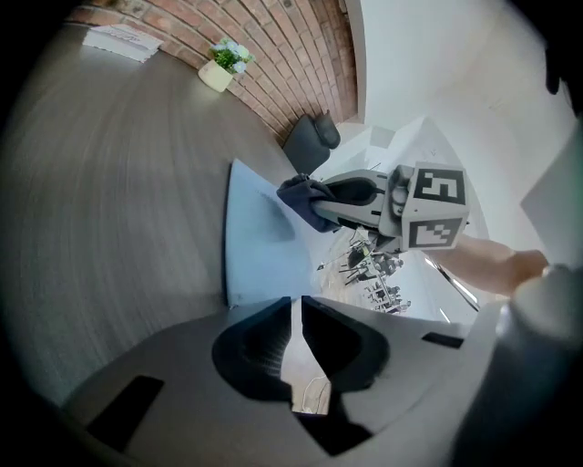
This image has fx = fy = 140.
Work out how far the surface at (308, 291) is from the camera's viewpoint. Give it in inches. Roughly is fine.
8 in
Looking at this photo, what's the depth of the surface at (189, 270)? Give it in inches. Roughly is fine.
4 in
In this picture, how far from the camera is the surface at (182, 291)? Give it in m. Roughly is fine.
0.08 m
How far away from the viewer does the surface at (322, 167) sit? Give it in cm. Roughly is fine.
131 cm
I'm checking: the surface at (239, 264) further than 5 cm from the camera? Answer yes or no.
yes
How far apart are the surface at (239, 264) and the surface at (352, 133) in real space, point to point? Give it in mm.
1421 mm
